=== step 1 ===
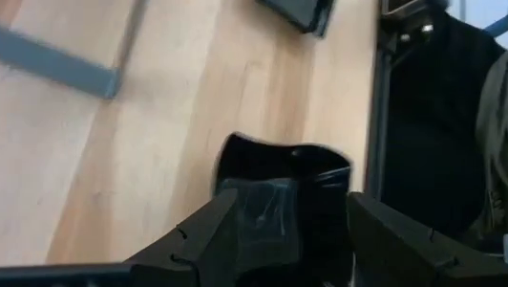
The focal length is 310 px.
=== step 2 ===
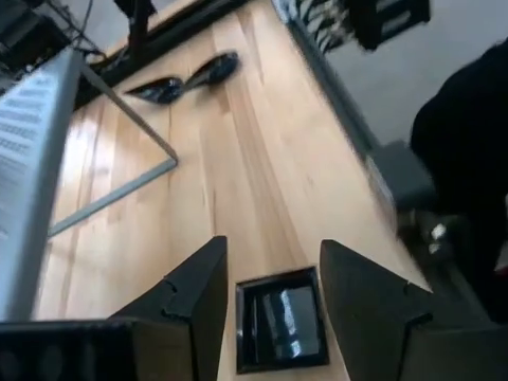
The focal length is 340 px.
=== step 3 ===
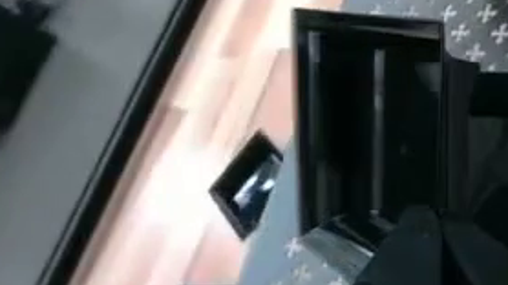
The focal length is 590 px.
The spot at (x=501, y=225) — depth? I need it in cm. 15.5
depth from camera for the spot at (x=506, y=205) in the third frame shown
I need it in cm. 15.7
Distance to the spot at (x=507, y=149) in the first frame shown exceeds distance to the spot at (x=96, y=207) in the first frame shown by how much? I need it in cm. 41.5
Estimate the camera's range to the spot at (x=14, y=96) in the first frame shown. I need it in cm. 14.0
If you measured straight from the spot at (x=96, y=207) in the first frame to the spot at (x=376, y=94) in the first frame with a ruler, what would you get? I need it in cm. 21.8
